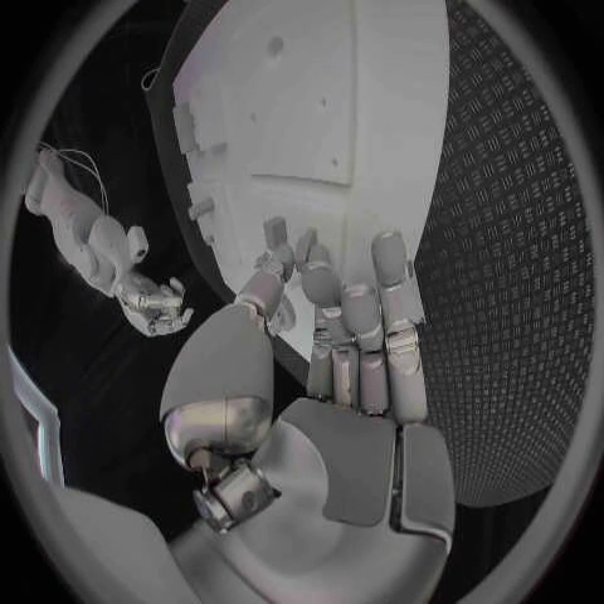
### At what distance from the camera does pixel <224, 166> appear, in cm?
17.5 centimeters.

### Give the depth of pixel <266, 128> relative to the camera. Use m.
0.108 meters.

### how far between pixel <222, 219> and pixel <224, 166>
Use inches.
2.5 inches.

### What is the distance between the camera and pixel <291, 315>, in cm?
22.2 centimeters.

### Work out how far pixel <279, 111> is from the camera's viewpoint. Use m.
0.094 meters.

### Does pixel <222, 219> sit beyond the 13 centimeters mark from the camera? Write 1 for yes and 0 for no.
1

